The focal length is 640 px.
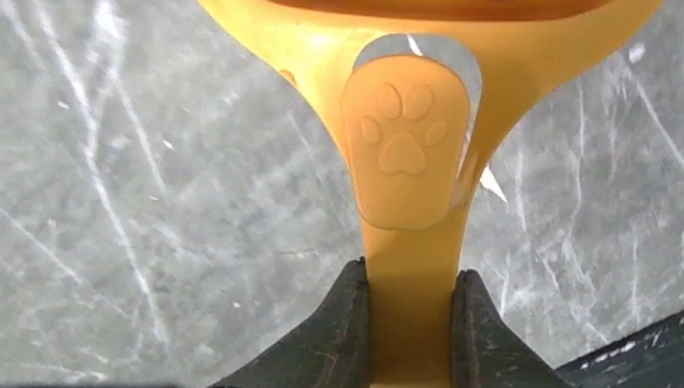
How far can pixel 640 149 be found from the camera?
11.00 inches

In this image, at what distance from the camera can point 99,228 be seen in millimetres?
341

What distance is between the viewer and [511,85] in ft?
0.365

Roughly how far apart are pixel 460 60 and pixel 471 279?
0.045 m

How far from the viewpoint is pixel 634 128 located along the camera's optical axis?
0.908ft

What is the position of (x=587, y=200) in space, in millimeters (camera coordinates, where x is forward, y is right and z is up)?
(293, 119, -3)

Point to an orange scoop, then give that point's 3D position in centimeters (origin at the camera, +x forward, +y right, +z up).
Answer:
(417, 24), at (11.1, 1.4, 3.0)

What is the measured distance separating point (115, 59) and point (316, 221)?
0.116 m

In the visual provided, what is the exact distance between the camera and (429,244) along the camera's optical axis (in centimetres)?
11.7

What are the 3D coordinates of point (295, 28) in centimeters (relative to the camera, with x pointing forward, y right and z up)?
(11.5, -0.8, 2.9)

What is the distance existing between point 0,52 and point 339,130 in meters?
0.254

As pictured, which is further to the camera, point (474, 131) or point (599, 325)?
point (599, 325)

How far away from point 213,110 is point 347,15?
20.4cm

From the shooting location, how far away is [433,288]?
0.123 m

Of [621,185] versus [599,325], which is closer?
[621,185]

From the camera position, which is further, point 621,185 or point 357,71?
point 621,185

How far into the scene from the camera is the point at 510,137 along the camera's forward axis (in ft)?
0.945

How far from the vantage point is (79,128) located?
12.70 inches
